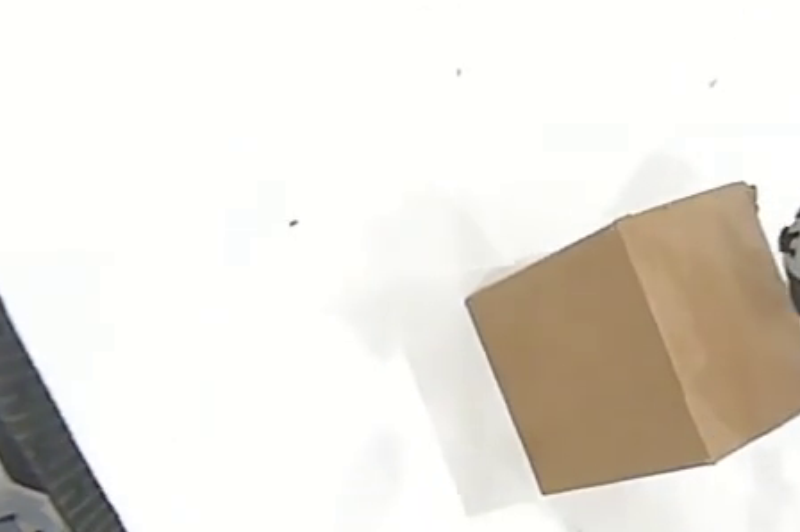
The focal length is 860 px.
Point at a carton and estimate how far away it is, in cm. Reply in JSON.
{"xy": [638, 357], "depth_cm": 27.1}
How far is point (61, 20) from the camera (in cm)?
26.1
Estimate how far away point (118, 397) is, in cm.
24.0
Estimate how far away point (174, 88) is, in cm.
27.7
